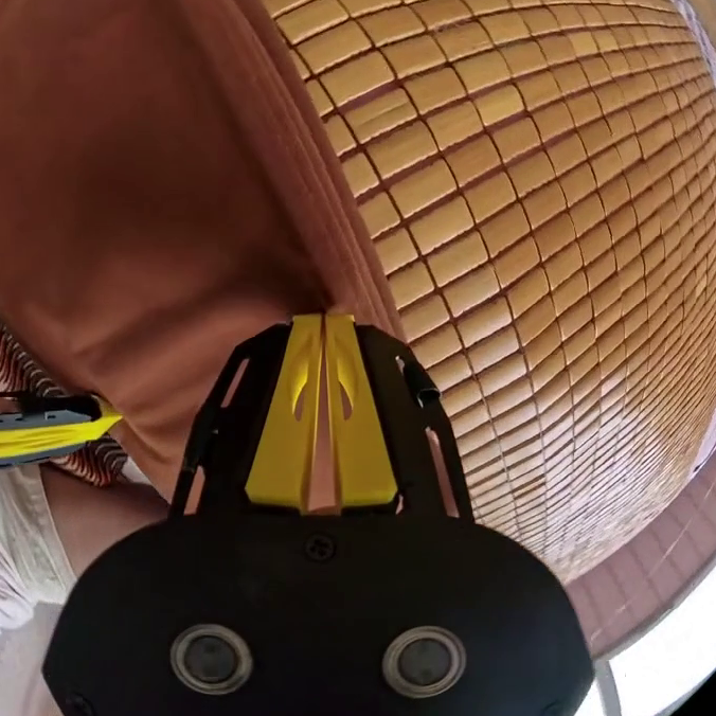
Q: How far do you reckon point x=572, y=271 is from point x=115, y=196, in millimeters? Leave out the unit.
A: 317
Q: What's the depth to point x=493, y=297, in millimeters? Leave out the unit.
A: 194
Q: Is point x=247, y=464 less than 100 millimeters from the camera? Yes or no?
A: Yes
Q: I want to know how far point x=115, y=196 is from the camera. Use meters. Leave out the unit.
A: 0.113
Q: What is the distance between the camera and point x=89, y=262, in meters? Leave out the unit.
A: 0.127
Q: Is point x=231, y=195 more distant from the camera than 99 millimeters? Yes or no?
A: Yes
